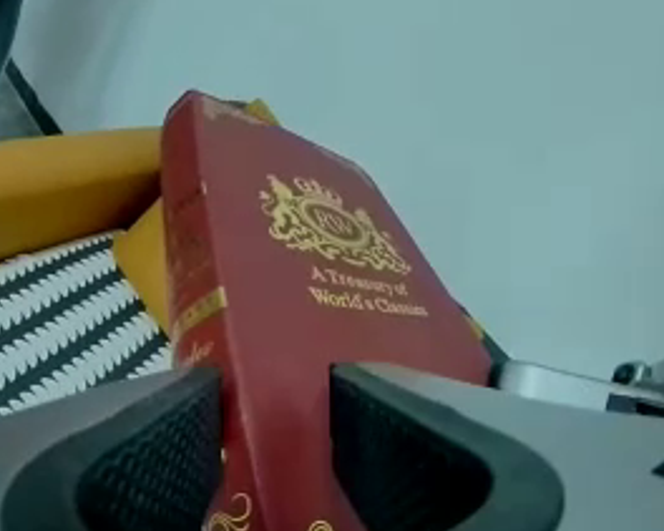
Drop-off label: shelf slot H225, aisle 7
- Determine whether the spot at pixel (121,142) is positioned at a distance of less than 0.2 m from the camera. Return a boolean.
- false
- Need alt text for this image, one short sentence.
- A red book with a gold crest on its cover, seen between the two fingers of a gripper.
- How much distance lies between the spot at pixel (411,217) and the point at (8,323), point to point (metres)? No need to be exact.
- It comes to 0.61 m.
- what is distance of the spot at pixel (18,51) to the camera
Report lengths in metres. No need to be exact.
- I'd say 0.71 m.
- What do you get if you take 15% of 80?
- It comes to 12.
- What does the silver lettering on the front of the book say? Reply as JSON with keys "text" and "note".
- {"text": "A Treasury of World's Classics", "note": "The lettering is gold, not silver."}
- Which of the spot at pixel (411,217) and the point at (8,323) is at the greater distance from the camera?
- The farther one is the spot at pixel (411,217).
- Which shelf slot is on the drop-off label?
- The label gives shelf slot H225.
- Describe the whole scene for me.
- A dark red hardback with a gold crest and title stands between two gripper fingers with dark textured pads. Behind it on the left are mustard-yellow objects and a black and white zigzag-patterned surface. The rest of the background is a plain pale blue-green surface.
